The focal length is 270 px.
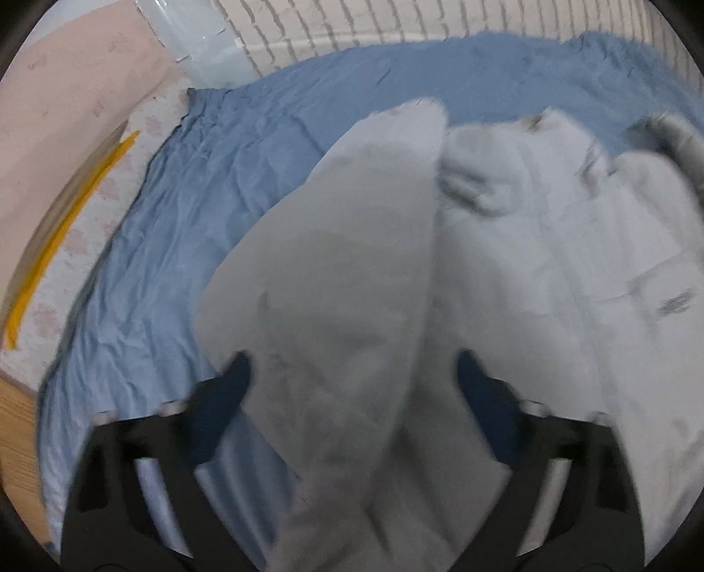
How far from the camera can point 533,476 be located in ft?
0.137

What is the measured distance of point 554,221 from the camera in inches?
6.46

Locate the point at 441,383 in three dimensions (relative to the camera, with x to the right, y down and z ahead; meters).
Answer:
(0.052, 0.052, 0.142)

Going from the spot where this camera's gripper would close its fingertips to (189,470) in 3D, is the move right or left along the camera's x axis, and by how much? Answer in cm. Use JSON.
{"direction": "left", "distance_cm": 3.9}

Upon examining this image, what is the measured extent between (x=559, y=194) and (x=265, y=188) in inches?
14.91

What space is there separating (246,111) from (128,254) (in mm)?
512

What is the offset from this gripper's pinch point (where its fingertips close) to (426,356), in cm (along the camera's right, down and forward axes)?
(4.6, 0.4, 2.5)

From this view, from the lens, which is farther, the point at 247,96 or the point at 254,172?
the point at 247,96

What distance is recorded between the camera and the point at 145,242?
460 millimetres

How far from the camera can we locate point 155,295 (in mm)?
350

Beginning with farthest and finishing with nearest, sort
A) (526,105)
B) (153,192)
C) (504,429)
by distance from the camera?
(153,192) → (526,105) → (504,429)

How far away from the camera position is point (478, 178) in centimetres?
20.4

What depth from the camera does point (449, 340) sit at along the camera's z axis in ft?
0.507

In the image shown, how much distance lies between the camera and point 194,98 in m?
0.727

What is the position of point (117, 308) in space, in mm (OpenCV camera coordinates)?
(-437, 33, 378)

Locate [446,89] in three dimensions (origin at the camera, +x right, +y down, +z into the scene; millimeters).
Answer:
(188, -389, 398)

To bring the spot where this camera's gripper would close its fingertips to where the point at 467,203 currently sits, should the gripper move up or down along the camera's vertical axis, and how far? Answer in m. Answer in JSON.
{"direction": "up", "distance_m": 0.108}

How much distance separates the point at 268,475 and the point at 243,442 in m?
0.037

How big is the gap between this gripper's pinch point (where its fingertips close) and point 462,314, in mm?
78

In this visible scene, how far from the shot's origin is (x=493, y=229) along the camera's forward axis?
0.592ft

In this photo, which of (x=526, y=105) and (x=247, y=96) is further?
(x=247, y=96)

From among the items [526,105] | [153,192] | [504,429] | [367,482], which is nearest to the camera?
[504,429]

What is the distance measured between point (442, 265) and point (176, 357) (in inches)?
11.74

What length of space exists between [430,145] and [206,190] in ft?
1.395

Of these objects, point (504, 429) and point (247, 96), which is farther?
point (247, 96)

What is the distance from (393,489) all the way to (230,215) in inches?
15.61

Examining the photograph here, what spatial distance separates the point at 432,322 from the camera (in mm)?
163
